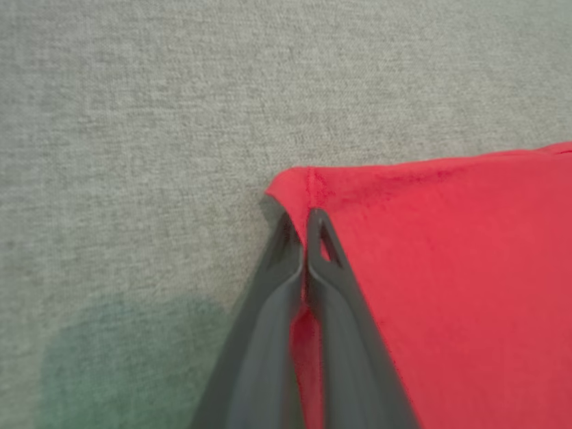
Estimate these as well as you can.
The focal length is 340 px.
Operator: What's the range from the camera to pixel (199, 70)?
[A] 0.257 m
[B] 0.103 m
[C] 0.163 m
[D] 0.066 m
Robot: B
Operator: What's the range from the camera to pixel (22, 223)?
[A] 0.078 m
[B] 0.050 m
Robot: A
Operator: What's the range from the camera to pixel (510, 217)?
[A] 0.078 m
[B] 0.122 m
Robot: B
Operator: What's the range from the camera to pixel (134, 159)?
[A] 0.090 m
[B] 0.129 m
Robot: A
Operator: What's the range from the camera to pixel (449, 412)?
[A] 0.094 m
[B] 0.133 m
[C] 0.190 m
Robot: A
